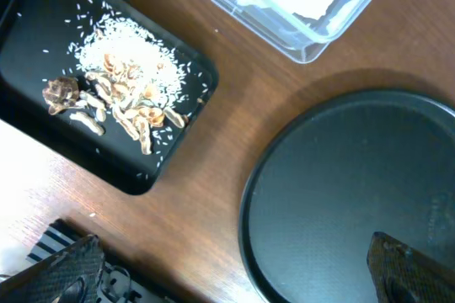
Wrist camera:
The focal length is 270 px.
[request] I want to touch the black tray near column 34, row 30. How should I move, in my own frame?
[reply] The fingertips need to go 24.6 centimetres to the left, 6.0 centimetres up and 28.5 centimetres forward.
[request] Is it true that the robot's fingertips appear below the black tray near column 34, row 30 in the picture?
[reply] Yes.
